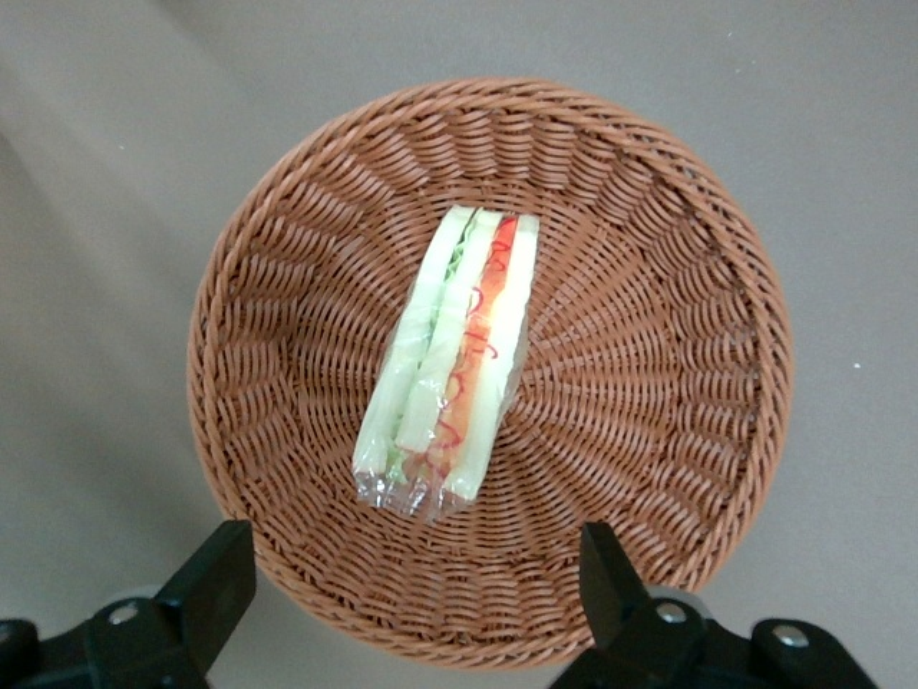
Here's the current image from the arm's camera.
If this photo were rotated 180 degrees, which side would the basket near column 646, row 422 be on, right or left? left
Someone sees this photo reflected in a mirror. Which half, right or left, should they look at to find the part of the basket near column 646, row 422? left
